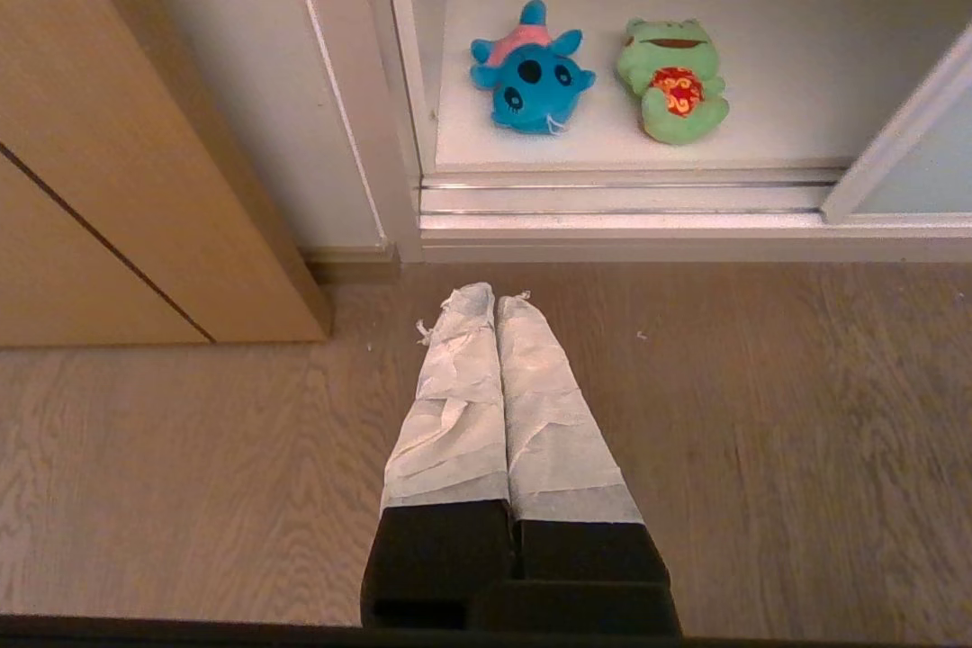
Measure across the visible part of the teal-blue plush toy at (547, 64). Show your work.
True size ≈ 15.6 cm
Opposite edges: (492, 104), (581, 40)
Apparent size = √((581 - 492)² + (104 - 40)²) = 110 px
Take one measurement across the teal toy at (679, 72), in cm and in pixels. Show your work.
True size ≈ 12.0 cm
Opposite edges: (634, 93), (718, 55)
Apparent size = √((718 - 634)² + (93 - 55)²) = 92 px
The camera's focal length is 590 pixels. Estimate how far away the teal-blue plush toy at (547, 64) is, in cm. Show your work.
Distance from the camera = focal length × true size / apparent size = 590 × 15.6 / 110 = 83.7 cm
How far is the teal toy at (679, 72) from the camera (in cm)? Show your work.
Distance from the camera = focal length × true size / apparent size = 590 × 12.0 / 92 = 77.0 cm
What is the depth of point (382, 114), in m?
0.59
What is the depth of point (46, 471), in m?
0.79
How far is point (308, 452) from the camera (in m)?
0.77
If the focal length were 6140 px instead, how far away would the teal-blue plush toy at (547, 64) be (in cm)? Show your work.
Distance from the camera = focal length × true size / apparent size = 6140 × 15.6 / 110 = 870.8 cm
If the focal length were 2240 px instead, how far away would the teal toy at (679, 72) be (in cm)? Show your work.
Distance from the camera = focal length × true size / apparent size = 2240 × 12.0 / 92 = 292.2 cm
